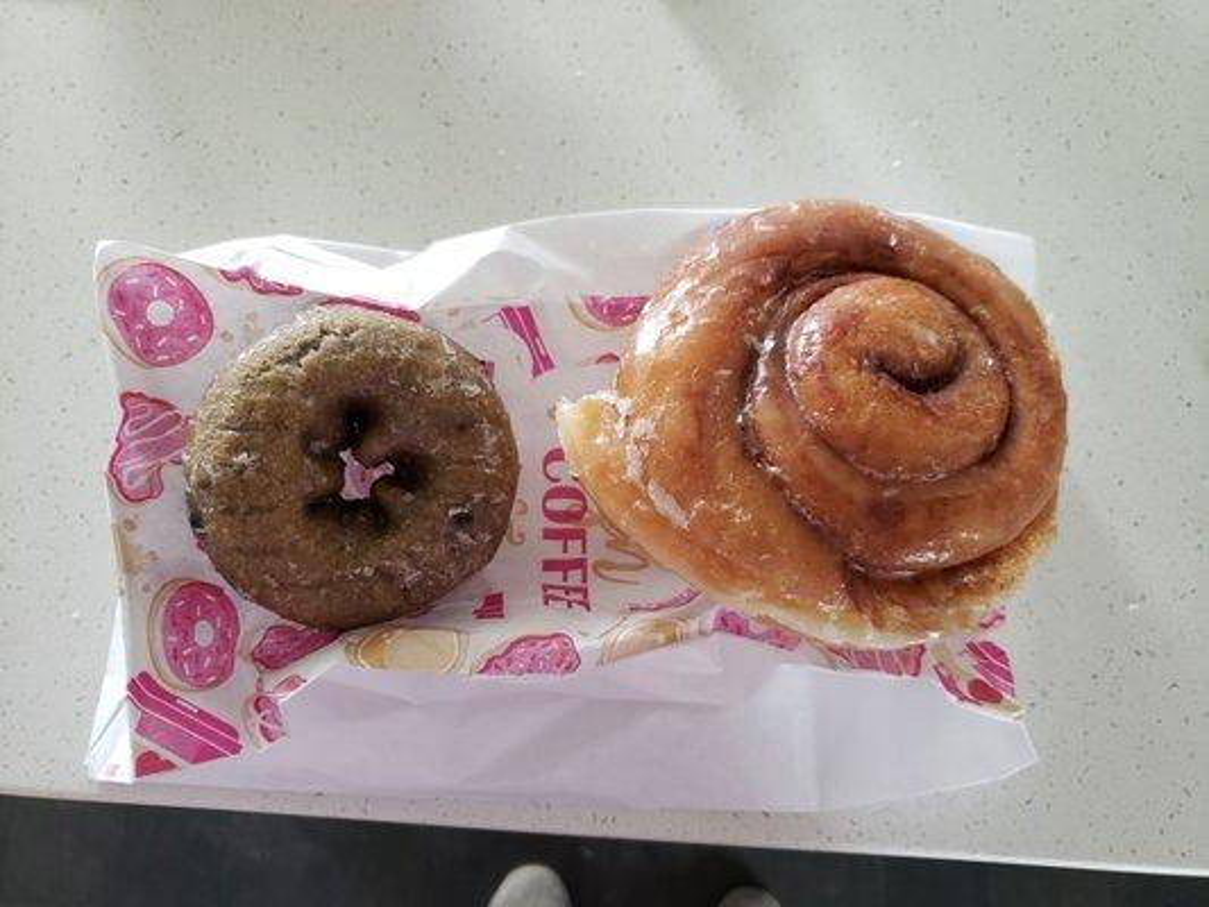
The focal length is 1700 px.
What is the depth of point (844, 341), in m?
0.426
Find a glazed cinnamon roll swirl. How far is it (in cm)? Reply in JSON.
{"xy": [831, 425], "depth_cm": 42.3}
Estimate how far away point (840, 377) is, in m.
0.423
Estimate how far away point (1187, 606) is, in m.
0.550
